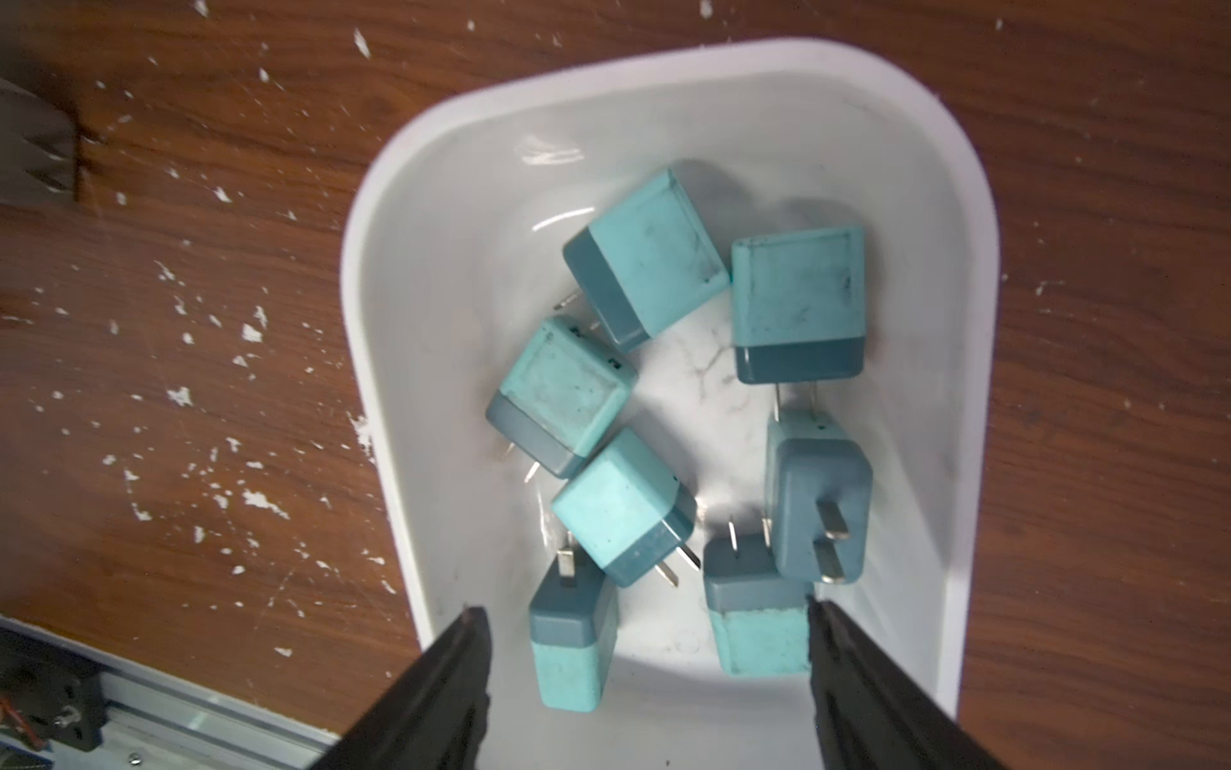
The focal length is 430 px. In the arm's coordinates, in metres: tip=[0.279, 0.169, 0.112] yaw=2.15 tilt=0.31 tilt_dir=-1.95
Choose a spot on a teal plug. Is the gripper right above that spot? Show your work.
Teal plug: at (626, 506)
Going straight down, the gripper lands at: (660, 489)
Error right in the picture: about -0.012 m
Error up in the picture: about -0.006 m
Picture right, in the arm's axes = (cos(yaw), sin(yaw)) = (cos(2.15), sin(2.15)) = (-0.547, 0.837)
Picture up, in the arm's axes = (-sin(yaw), cos(yaw)) = (-0.837, -0.547)
Move = error right * picture right + error up * picture up = -0.012 * (-0.547, 0.837) + (-0.006) * (-0.837, -0.547) = (0.012, -0.007) m
Target = tip + move = (0.279, 0.169) + (0.012, -0.007) = (0.291, 0.162) m
Distance to move = sqrt(0.012^2 + (-0.007)^2) = 0.014 m
Lined up (within 0.02 m)? 0.014 < 0.02, so yes
